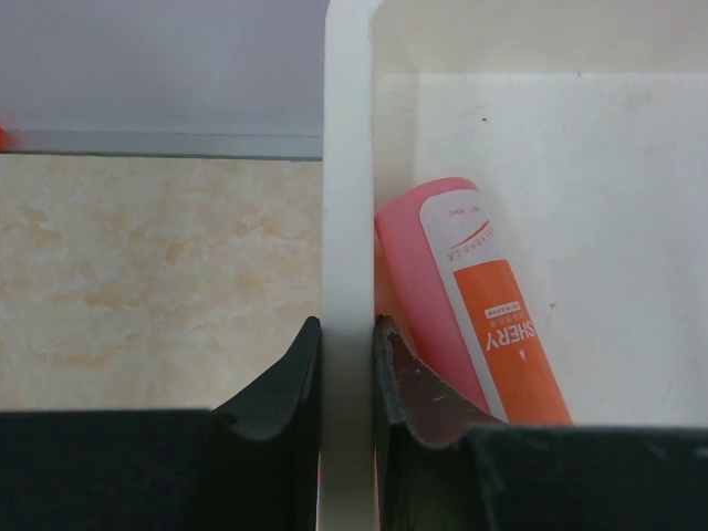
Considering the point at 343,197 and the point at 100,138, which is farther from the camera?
the point at 100,138

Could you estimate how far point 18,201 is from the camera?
427mm

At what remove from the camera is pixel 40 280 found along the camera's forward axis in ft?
1.338

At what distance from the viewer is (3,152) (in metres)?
0.453

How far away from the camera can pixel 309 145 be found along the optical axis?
44.9 cm

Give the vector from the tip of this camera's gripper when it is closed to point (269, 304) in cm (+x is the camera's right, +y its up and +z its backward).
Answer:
(-7.0, -1.3, -25.1)

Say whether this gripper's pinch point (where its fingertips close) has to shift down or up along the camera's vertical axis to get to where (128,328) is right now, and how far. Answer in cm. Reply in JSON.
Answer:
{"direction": "down", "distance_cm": 3.3}

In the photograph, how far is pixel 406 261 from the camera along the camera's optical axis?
151 millimetres

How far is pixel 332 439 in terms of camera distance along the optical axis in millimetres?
118

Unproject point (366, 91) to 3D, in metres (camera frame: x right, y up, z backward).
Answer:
(0.004, 0.054, -0.148)

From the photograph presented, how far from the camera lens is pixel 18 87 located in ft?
1.319

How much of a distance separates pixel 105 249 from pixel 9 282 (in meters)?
0.086

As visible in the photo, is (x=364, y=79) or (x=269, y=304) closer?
(x=364, y=79)

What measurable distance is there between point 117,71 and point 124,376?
0.807 ft

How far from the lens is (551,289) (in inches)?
6.39

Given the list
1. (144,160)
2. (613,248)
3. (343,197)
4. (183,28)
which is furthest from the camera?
(144,160)

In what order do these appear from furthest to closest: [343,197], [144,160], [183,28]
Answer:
[144,160], [183,28], [343,197]

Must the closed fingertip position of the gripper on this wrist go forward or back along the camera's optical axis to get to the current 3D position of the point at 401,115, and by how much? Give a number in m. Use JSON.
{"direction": "forward", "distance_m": 0.034}

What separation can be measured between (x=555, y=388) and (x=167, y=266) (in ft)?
1.143

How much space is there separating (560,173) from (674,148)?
4.4 centimetres

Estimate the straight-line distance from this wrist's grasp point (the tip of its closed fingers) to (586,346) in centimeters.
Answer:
7.8

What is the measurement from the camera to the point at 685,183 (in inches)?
6.78

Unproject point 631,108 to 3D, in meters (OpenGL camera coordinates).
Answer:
(0.106, 0.060, -0.181)

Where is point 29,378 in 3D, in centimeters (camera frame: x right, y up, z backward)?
(-26.6, -9.3, -38.7)

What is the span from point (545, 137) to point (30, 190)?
0.444m

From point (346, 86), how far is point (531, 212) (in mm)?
78

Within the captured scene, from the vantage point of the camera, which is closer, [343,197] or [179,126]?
[343,197]
